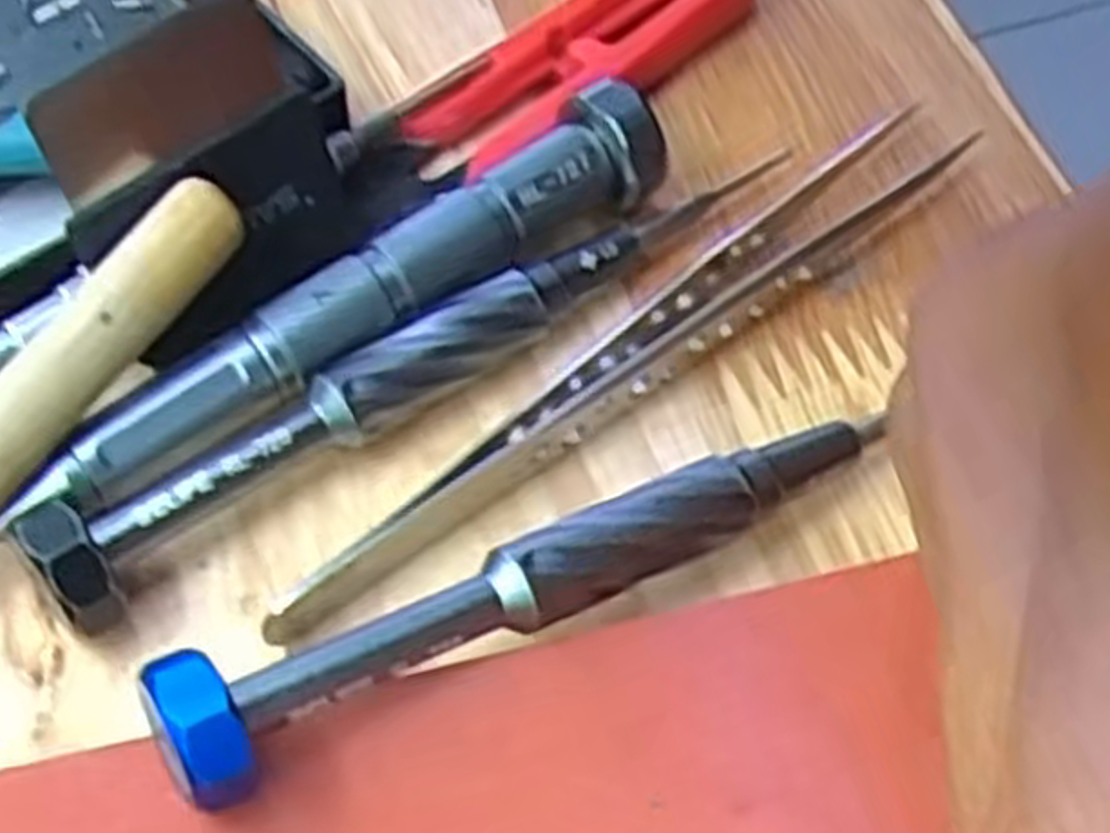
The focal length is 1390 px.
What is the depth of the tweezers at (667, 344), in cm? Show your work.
Edges: (299, 640), (918, 166)
Real span across the line of sight ≈ 10.9 cm
Span in pixels = √((918 − 299)² + (640 − 166)²) = 780 px
Distance = focal length × real span / span in pixels = 1390 × 10.9 / 780 = 19.4 cm
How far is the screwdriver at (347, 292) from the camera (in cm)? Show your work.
Edges: (0, 529), (642, 101)
Real span across the line of sight ≈ 10.7 cm
Span in pixels = √((642 − 0)² + (529 − 101)²) = 772 px
Distance = focal length × real span / span in pixels = 1390 × 10.7 / 772 = 19.3 cm
